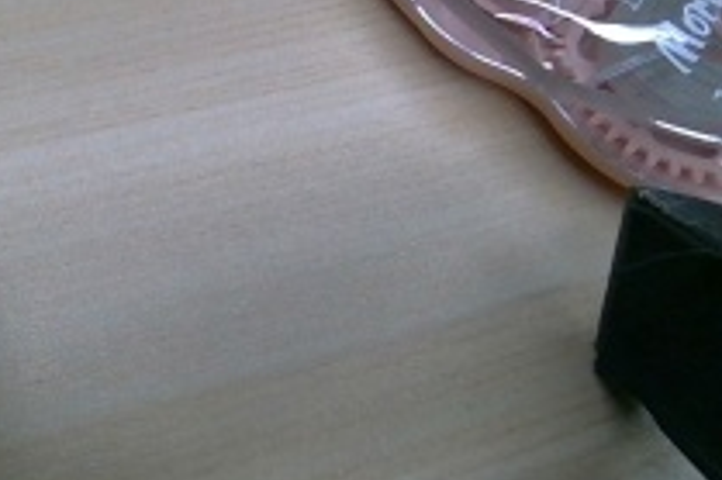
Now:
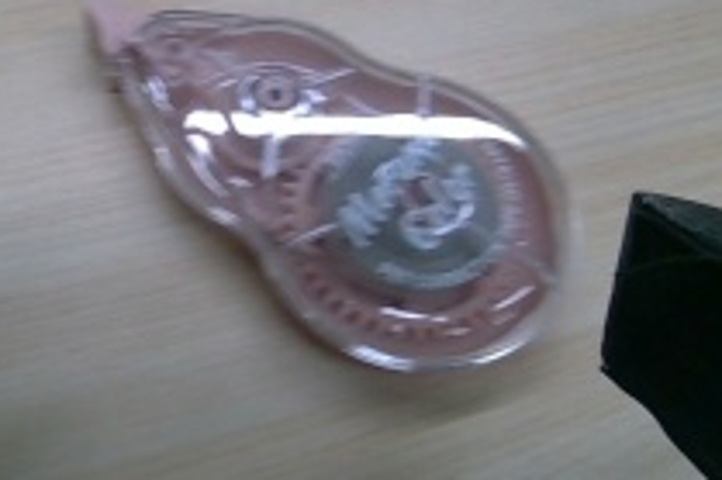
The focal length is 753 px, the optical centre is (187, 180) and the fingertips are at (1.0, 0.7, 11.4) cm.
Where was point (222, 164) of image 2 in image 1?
[494, 8]
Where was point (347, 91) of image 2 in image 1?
out of view
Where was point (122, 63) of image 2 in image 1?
out of view
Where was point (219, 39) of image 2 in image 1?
out of view
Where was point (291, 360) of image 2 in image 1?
[592, 218]
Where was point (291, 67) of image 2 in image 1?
out of view
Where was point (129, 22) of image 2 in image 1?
out of view
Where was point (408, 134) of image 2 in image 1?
out of view
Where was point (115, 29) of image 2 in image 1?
out of view
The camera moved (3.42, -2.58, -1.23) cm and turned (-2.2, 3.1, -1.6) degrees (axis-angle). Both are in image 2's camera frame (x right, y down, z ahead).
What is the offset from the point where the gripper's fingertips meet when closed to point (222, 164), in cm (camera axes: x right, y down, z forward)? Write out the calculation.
Same point in image 1: (494, 8)
Lens distortion: small
Corrected for the turn = (494, 8) rotated by (2.2, -3.1, 1.6) degrees = (455, -11)
Disparity in x = 455 - 222 = 233 px
Pixels from centre = 455 - 187 = 268 px
Depth = (focal length * move right - pixels from centre * move ahead) / disparity = (753 * 3.42 - 268 * (-1.23)) / 233 = (2575.26 - (-329.64)) / 233 = 2904.9 / 233 = 12.5 cm
Right of the camera = (x - centre x) * depth / focal length = (222 - 187) * 12.5 / 753 = 0.6 cm
Down from the camera = (y - centre y) * depth / focal length = (164 - 180) * 12.5 / 753 = -0.3 cm
Offset = (right, down, depth) - fingertips = (0.6, -0.3, 12.5) - (1.0, 0.7, 11.4) = (-0.4, -1.0, 1.1) cm
Would closing now pinch that exact spot? maybe
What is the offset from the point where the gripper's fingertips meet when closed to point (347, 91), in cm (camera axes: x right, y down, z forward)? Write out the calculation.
Same point in image 1: out of view, so can't triangulate
Estimated depth ~ 12.7 cm
Right of the camera = (x - centre x) * depth / focal length = (347 - 187) * 12.7 / 753 = 2.7 cm
Down from the camera = (y - centre y) * depth / focal length = (91 - 180) * 12.7 / 753 = -1.5 cm
Offset = (right, down, depth) - fingertips = (2.7, -1.5, 12.7) - (1.0, 0.7, 11.4) = (1.7, -2.2, 1.3) cm
Would closing now pinch that exact spot? no
